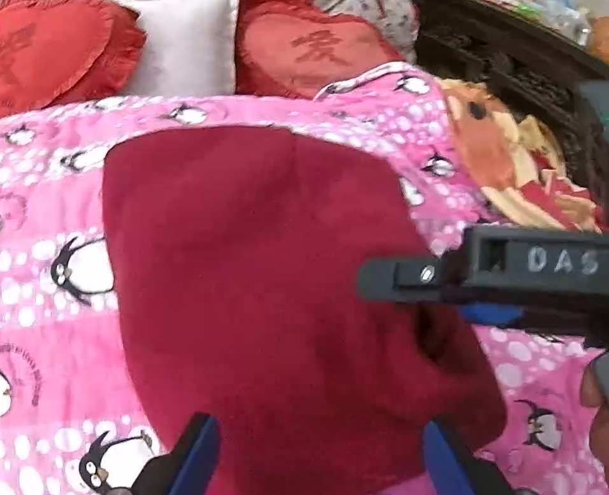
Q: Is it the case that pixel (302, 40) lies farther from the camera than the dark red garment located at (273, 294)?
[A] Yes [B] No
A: [A]
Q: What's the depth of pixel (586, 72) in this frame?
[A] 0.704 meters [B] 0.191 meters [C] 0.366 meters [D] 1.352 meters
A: [A]
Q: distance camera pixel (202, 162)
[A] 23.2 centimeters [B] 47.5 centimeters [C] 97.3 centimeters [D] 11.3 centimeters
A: [A]
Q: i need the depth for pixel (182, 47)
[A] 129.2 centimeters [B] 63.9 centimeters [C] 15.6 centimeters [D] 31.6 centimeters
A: [B]
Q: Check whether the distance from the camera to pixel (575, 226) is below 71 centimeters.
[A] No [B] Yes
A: [B]
